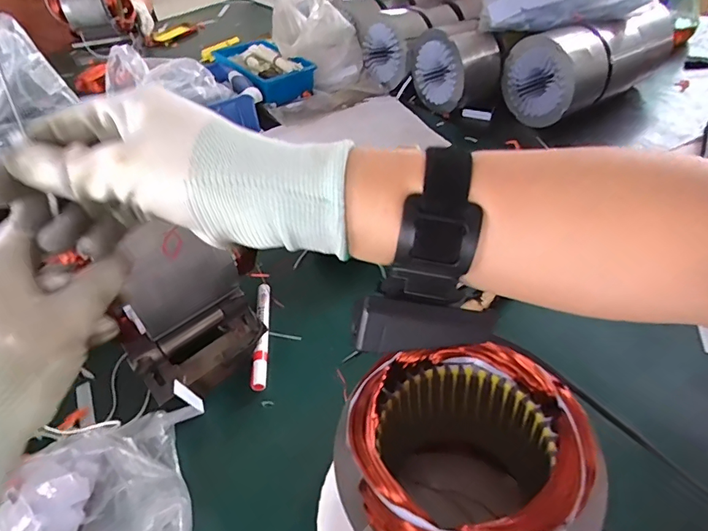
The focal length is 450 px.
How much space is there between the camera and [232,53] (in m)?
1.030

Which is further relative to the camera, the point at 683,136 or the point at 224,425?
the point at 683,136

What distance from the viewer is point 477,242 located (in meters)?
0.202

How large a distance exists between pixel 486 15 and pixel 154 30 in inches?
42.37

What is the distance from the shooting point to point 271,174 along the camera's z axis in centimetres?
19.9

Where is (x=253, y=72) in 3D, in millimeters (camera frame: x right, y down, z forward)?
(-212, -406, 949)

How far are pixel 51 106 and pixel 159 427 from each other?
763mm

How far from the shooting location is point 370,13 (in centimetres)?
103.6

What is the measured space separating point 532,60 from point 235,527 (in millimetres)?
857

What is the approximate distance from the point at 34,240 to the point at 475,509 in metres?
0.362

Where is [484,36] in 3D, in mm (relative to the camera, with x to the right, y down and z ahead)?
(248, -436, 858)

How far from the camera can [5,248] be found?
222 mm

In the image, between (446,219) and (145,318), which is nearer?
(446,219)

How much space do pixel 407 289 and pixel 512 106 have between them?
82.0 centimetres

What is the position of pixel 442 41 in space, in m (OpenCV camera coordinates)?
(0.166, -0.419, 0.842)

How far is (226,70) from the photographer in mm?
940

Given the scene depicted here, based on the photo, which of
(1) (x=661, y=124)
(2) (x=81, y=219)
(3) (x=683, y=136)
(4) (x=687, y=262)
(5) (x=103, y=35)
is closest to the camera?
(4) (x=687, y=262)

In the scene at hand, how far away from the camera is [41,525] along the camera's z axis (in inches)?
15.18

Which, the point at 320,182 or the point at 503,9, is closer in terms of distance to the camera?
the point at 320,182

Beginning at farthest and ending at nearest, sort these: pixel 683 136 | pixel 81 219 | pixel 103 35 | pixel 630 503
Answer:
pixel 103 35, pixel 683 136, pixel 630 503, pixel 81 219

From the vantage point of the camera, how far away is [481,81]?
89.8 centimetres

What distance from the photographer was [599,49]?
79.0 centimetres

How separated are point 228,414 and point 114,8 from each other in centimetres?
127.2
